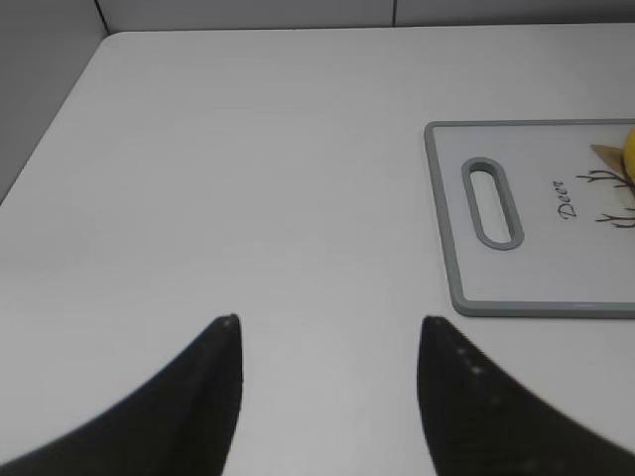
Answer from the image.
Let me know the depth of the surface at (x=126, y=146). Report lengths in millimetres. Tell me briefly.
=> It's about 528 mm away.
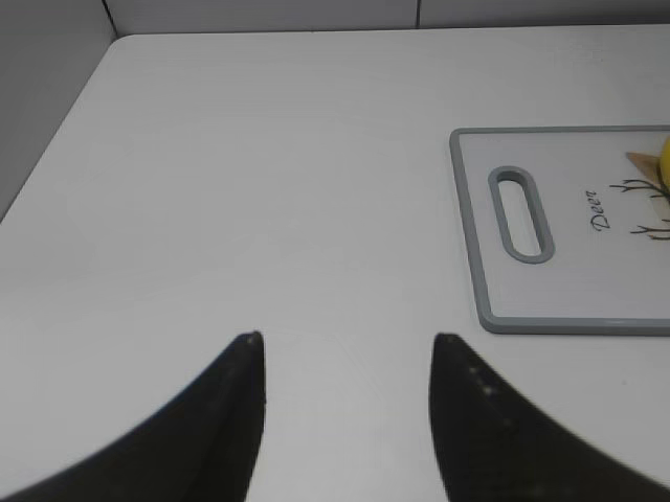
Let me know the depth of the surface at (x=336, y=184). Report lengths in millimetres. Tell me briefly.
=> It's about 490 mm away.
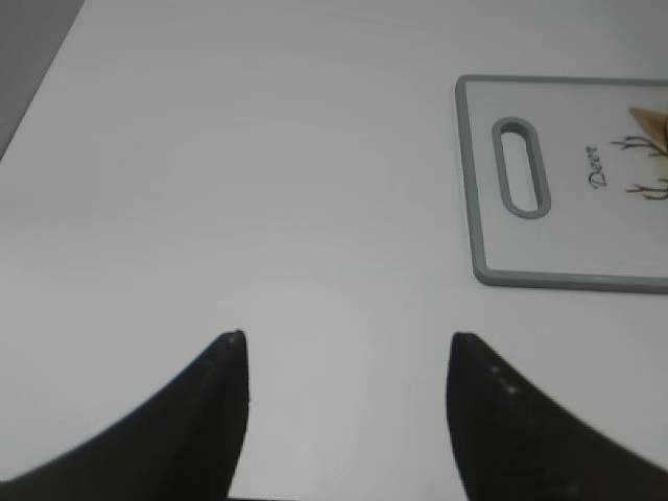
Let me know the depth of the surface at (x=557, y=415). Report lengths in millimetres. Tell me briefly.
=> It's about 82 mm away.
